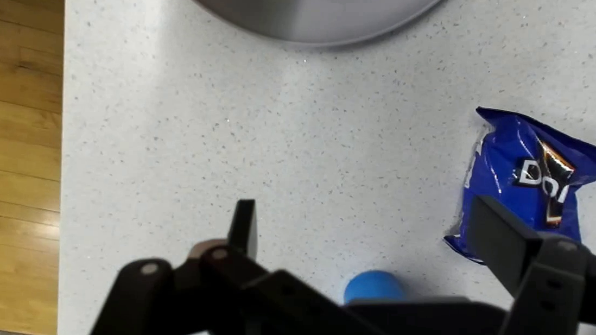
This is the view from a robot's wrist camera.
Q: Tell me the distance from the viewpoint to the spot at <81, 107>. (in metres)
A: About 0.309 metres.
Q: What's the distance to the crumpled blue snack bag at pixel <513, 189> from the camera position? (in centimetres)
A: 31.4 centimetres from the camera.
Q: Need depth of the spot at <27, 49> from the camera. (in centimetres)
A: Its depth is about 109.6 centimetres.
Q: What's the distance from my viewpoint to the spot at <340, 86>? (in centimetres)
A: Close to 31.4 centimetres.
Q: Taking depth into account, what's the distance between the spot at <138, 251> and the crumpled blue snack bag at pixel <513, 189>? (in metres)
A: Best guess: 0.328 metres.
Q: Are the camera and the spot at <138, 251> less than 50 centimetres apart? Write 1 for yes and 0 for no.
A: 1
